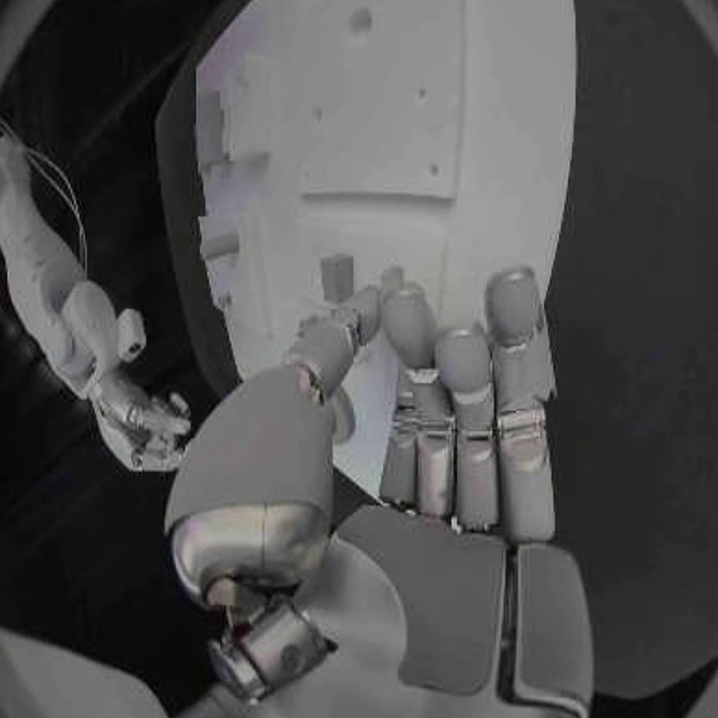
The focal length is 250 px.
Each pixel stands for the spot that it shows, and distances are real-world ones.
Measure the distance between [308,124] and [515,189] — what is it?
0.13 m

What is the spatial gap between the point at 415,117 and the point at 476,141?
0.03 m

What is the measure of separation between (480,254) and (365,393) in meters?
0.12

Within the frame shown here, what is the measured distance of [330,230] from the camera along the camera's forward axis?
0.16 m

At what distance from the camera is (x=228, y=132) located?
7.17 inches

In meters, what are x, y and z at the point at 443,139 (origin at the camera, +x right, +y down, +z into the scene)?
(0.039, -0.084, 0.098)

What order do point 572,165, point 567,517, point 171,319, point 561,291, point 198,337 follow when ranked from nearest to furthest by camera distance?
point 572,165 < point 561,291 < point 567,517 < point 198,337 < point 171,319

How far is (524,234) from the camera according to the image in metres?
0.10

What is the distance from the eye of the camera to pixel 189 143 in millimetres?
277

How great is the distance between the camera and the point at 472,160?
3.89 inches

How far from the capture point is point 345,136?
12.6 centimetres

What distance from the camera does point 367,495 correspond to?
0.879 ft

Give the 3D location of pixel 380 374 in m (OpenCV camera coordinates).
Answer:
(0.015, 0.009, 0.182)

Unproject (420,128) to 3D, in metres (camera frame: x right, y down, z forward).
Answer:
(0.029, -0.091, 0.102)

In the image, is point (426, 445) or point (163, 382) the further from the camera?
point (163, 382)

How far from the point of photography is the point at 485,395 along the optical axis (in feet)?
0.26

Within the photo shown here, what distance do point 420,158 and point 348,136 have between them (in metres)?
0.05

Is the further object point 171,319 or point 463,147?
point 171,319

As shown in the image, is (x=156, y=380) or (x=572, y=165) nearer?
(x=572, y=165)

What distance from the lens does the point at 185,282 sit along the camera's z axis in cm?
47.6

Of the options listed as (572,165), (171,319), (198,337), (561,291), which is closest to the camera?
(572,165)

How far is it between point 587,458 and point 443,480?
0.10m
